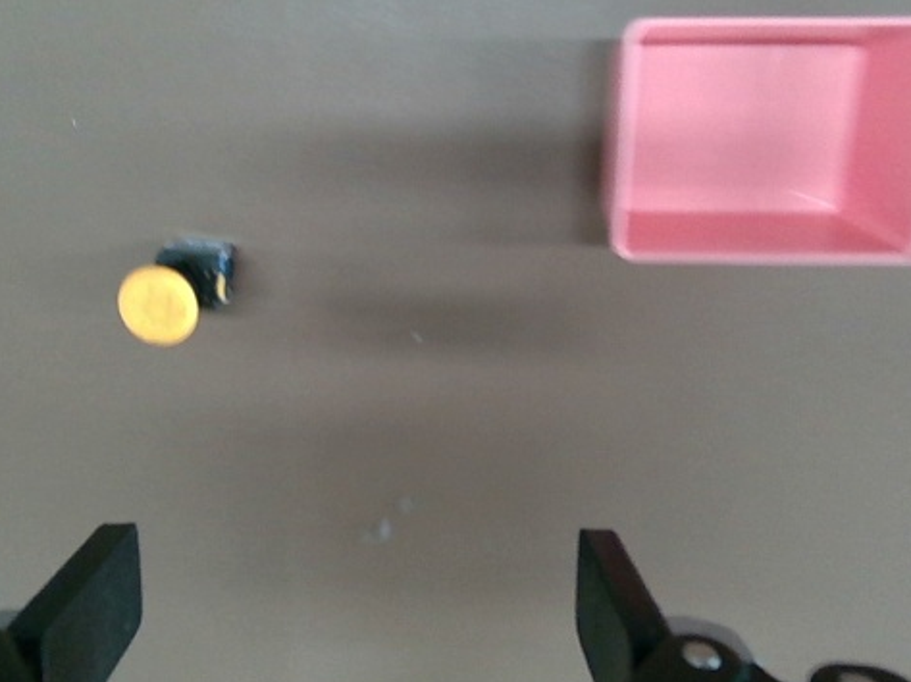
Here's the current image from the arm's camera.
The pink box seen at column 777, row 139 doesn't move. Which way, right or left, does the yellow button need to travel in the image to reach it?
right

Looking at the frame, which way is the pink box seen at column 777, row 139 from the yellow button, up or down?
up

